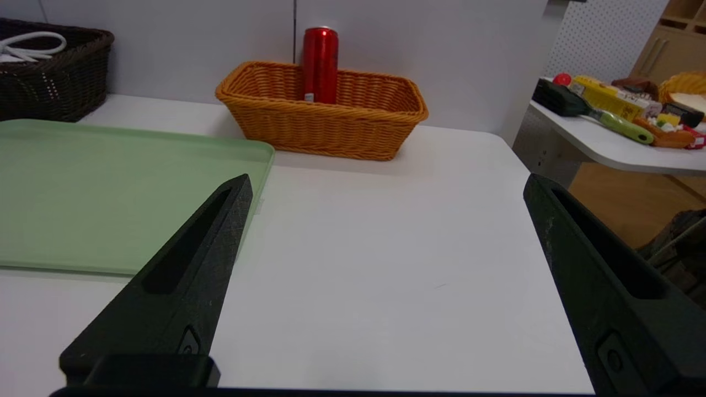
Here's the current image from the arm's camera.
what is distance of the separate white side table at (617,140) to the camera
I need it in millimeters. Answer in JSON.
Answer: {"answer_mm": 753}
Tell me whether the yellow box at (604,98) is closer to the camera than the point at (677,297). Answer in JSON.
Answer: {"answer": false}
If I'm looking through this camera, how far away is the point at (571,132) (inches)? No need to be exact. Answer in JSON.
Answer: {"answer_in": 30}
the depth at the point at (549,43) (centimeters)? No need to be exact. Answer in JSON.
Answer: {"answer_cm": 61}
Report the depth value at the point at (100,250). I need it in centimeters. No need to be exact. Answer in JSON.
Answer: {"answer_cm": 33}
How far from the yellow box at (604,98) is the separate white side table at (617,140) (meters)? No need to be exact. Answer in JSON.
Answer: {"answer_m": 0.17}
